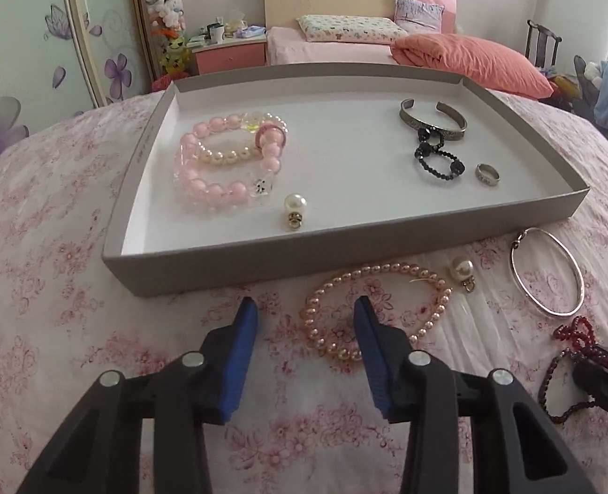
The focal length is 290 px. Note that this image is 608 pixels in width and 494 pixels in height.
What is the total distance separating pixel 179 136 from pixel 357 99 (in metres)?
0.169

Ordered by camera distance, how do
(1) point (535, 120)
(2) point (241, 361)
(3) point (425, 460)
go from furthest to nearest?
(1) point (535, 120)
(2) point (241, 361)
(3) point (425, 460)

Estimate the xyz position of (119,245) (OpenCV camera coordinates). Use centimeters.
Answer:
(-8.8, 0.0, 11.7)

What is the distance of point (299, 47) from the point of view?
1.273 meters

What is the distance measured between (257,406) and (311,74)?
10.81 inches

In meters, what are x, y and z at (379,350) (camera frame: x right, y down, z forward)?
(0.023, 0.032, 0.083)

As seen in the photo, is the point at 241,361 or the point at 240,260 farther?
the point at 240,260

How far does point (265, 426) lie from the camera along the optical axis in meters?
0.099

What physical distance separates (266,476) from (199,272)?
0.092m

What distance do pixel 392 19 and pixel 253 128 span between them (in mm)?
2186

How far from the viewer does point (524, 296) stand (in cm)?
13.1

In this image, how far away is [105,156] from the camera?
208 mm

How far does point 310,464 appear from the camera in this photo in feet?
0.294

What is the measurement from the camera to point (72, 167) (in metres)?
0.203

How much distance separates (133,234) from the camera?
0.134 m

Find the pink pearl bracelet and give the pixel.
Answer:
(374,309)

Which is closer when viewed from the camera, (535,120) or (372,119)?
(372,119)

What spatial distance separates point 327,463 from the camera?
90 mm
